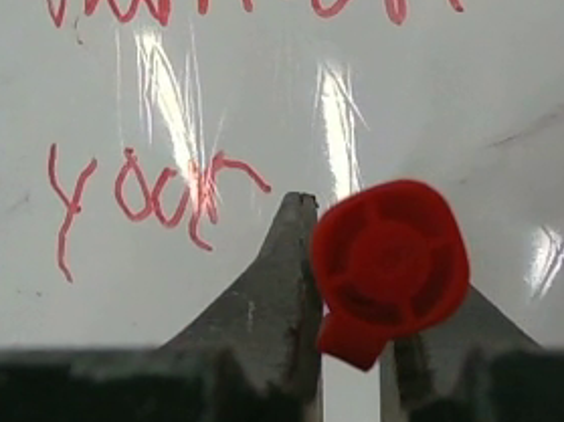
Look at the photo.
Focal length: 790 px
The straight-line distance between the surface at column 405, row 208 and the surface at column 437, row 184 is 141 millimeters.
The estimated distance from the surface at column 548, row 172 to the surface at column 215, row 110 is 99 millimeters.
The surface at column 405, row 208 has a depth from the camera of 77 millimeters.
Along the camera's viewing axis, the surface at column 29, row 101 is 268 millimeters out.
